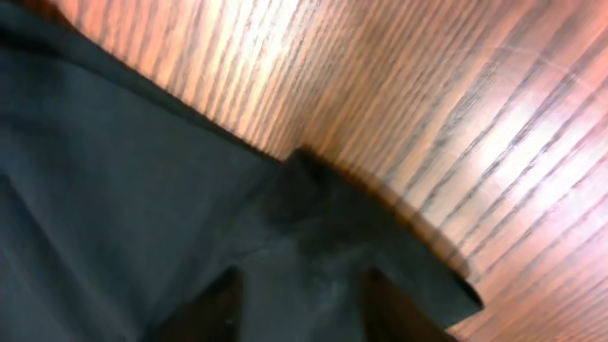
(1) gap between jaw tips and the grey garment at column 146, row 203? I need it in inches. Just the number.
Solution: 3.8
